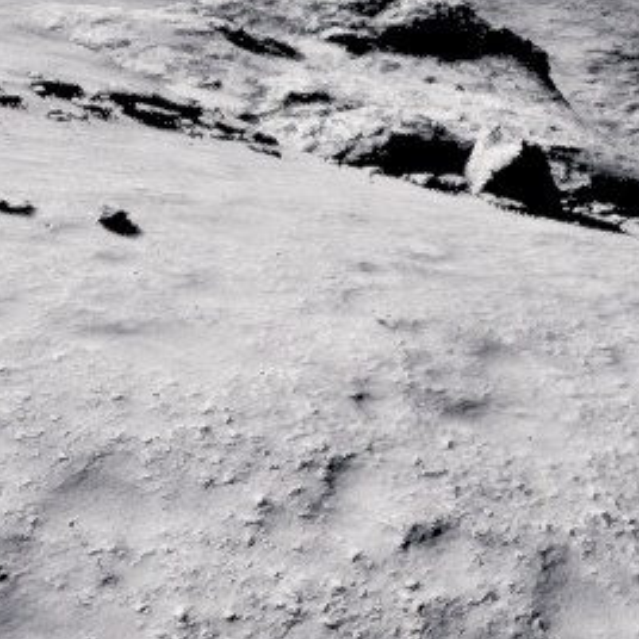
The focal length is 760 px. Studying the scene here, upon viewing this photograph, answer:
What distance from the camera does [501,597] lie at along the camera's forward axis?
664 centimetres

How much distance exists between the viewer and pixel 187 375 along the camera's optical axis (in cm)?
837

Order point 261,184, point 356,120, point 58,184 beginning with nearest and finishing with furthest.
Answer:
point 58,184 → point 261,184 → point 356,120

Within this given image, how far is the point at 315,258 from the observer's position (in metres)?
12.3

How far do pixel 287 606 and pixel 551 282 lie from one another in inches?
365

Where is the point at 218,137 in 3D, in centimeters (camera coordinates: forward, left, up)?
(2073, 267, 502)

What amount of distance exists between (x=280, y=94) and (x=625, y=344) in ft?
60.2

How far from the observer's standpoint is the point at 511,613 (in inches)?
256

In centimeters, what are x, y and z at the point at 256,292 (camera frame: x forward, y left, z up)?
(1064, 82, 42)

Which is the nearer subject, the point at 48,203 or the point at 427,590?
the point at 427,590

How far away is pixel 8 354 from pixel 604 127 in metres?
45.9

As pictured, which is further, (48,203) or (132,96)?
(132,96)

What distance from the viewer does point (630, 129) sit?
1860 inches

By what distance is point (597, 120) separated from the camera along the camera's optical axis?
1875 inches

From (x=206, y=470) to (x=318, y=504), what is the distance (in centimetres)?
104

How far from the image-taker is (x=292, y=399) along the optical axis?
8409 mm

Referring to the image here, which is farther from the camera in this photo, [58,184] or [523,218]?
[523,218]

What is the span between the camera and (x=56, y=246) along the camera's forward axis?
10.5 meters

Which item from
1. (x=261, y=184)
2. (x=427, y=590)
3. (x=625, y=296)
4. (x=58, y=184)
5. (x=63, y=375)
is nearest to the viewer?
(x=427, y=590)

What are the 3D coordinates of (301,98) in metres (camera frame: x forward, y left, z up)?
(26.61, 0.56, 7.89)

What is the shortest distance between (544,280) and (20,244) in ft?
28.5

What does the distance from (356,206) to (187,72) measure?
14.4 metres

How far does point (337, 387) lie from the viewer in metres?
8.84
